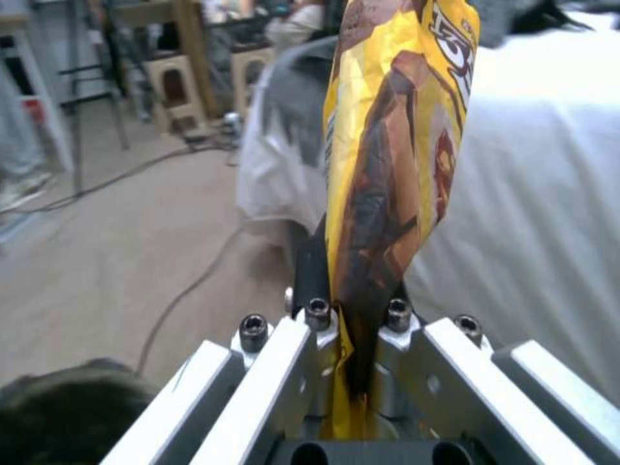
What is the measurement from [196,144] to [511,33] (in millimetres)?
2014

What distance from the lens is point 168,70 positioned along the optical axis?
2245mm

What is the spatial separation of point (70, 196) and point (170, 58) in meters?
0.974

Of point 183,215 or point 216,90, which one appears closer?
point 183,215

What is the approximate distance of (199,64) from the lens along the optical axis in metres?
2.315

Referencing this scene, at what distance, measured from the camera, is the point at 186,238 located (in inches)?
52.04

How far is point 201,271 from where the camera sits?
115.5 cm

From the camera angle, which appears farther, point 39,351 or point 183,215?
point 183,215

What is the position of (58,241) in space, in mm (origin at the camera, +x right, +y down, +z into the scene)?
(-1131, 31, 1398)

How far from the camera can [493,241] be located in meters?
0.352

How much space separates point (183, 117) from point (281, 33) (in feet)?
2.848

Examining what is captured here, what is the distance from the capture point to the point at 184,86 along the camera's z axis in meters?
2.325

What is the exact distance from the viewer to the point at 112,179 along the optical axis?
1.855 meters

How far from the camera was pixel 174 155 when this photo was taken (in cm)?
202.1

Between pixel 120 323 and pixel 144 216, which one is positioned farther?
pixel 144 216

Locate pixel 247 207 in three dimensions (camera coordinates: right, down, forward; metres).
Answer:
(-0.190, -0.054, 0.928)

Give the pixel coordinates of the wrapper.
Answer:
[394, 148]

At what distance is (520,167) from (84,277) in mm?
1395
